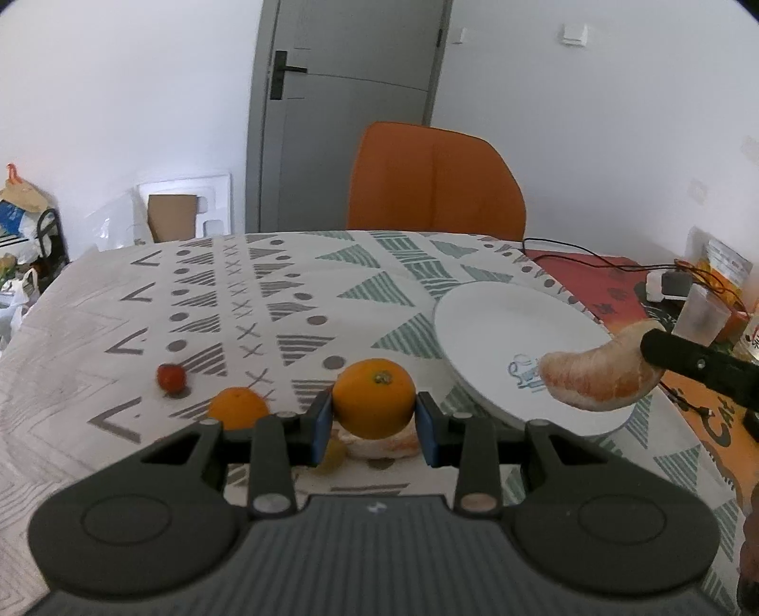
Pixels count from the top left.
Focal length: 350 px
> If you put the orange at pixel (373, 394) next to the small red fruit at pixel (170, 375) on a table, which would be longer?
The orange.
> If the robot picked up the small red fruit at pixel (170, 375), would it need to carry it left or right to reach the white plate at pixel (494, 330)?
Right.
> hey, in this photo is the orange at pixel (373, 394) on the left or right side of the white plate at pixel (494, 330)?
Left.
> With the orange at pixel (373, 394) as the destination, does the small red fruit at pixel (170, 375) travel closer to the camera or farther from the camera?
Closer.
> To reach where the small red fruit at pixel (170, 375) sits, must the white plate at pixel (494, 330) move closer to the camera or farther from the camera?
Closer.
